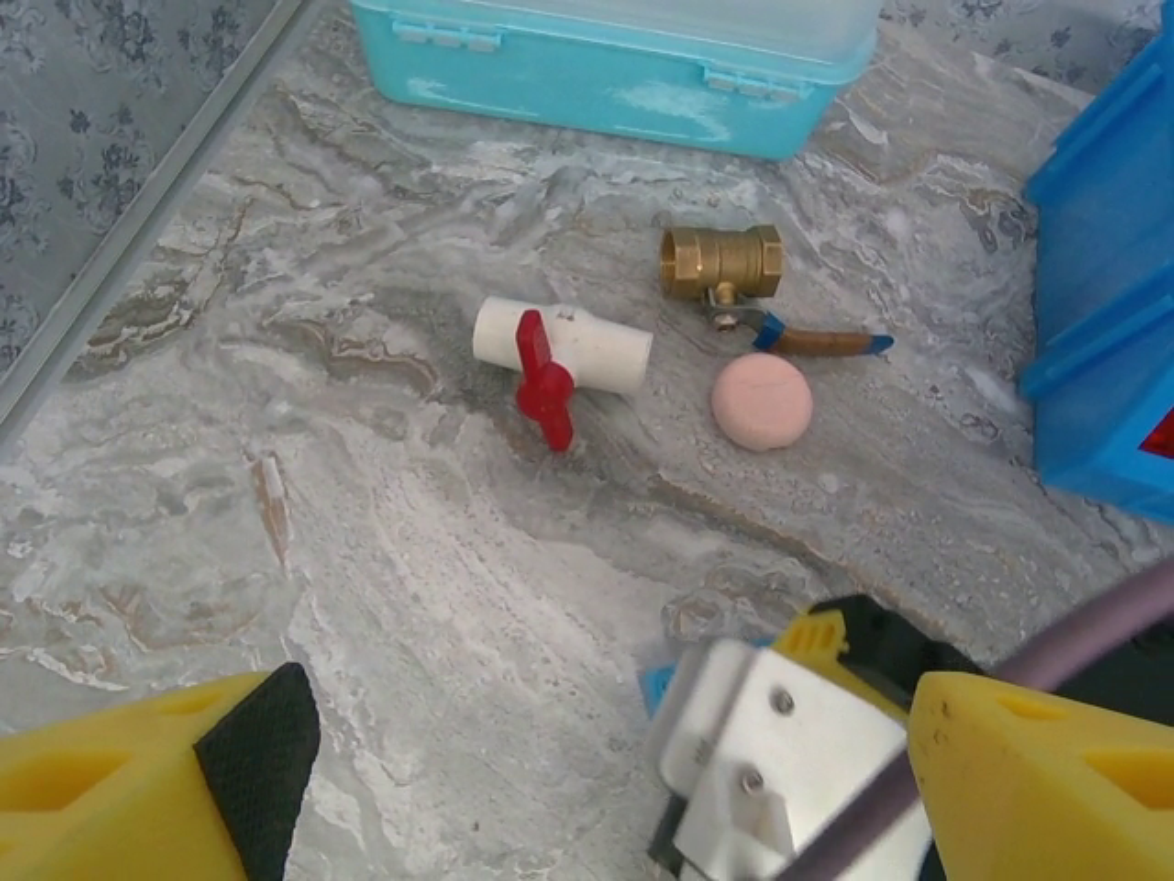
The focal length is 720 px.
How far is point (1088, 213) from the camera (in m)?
0.376
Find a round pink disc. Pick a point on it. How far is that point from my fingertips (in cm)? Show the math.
Where the fingertips would meet: at (606, 712), depth ≈ 9.3 cm
Round pink disc: at (764, 402), depth ≈ 34.7 cm
Ahead = object depth − fingertip depth = 34.7 − 9.3 = 25.4 cm
Right of the fingertips ≈ 8.0 cm
Down from the fingertips ≈ -5.4 cm
Distance = √(ahead² + right² + down²) = √(25.4² + 8.0² + (-5.4)²) = 27.2 cm
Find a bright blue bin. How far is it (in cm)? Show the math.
Location: (466, 55)
Edges: (373, 79), (855, 79)
Size in the image = 855 − 373 = 482 px
Actual size ≈ 25.3 cm
Depth = focal length × actual size ÷ size in the image = 720 × 25.3 ÷ 482 = 37.8 cm
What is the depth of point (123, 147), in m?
0.380
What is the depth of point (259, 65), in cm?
41.5
